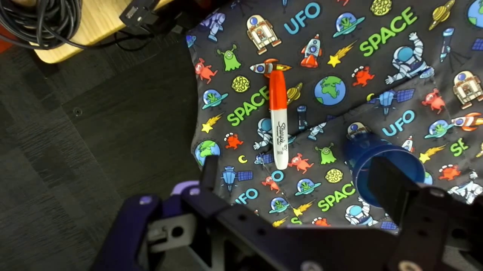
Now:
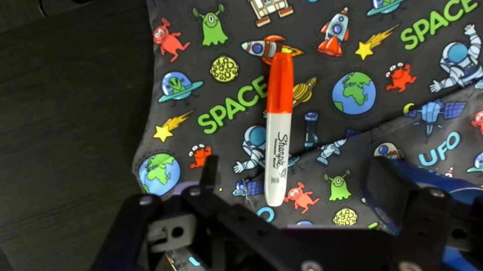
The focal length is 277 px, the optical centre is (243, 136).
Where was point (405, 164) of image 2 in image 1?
[372, 137]
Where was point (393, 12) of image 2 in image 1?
[352, 32]
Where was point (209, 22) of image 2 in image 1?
[228, 56]
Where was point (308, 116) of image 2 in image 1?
[299, 109]
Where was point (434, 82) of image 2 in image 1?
[388, 76]
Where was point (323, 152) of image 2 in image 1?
[311, 132]
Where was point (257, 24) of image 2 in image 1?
[258, 53]
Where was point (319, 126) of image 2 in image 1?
[307, 115]
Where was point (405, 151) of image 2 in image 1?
[370, 127]
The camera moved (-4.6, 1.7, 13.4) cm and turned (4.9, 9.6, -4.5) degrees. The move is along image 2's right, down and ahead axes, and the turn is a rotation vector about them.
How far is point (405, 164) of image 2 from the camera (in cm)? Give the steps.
In image 1: (372, 137)
Lens distortion: small
Corrected for the turn = (372, 137) rotated by (-4.9, -9.6, 4.5) degrees = (318, 168)
Shift in x = 318 - 405 = -87 px
Pixels from centre = 318 - 243 = 75 px
Depth = (focal length × move right - pixels from centre × move ahead) / shift = (277 × (-4.6) - 75 × 13.4) / (-87) = (-1274.2 - 1005) / (-87) = -2279.2 / (-87) = 26.2 cm
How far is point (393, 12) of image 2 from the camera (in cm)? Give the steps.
In image 1: (352, 32)
Lens distortion: small
Corrected for the turn = (352, 32) rotated by (-4.9, -9.6, 4.5) degrees = (305, 69)
Shift in x = 305 - 393 = -88 px
Pixels from centre = 305 - 243 = 62 px
Depth = (focal length × move right - pixels from centre × move ahead) / shift = (277 × (-4.6) - 62 × 13.4) / (-88) = (-1274.2 - 830.8) / (-88) = -2105 / (-88) = 23.9 cm
